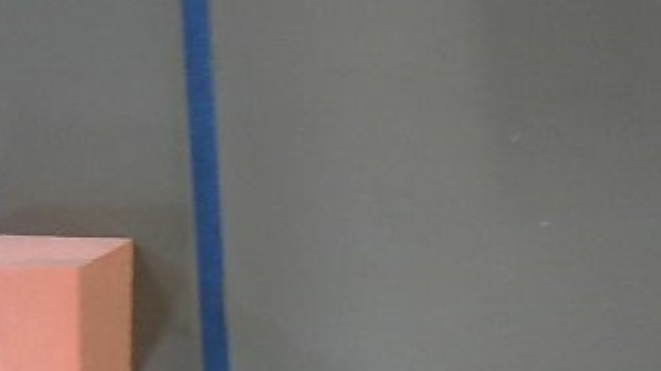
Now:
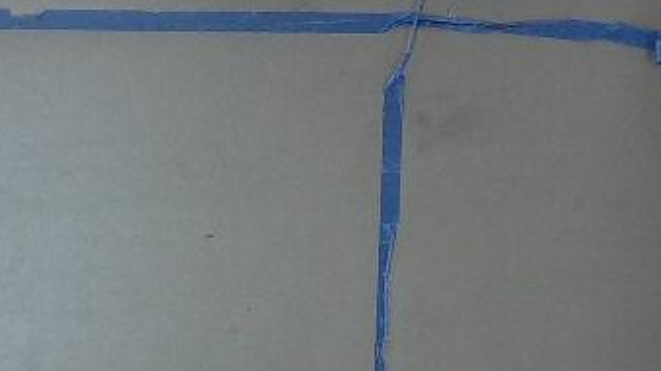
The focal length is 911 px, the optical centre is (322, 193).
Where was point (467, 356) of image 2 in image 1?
out of view
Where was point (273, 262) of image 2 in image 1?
out of view
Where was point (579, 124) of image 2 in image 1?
out of view
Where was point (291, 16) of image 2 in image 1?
out of view
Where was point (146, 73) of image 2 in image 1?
out of view
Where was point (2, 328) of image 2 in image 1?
out of view
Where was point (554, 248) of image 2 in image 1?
out of view
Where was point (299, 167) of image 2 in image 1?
out of view
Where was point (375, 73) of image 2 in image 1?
out of view
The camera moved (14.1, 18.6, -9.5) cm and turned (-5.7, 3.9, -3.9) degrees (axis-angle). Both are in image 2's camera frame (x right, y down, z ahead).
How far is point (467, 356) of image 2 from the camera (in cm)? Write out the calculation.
Same point in image 1: out of view, so can't triangulate
Depth by eye ≈ 48.5 cm
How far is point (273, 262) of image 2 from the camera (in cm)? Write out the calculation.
Same point in image 1: out of view, so can't triangulate
Depth by eye ≈ 47.4 cm
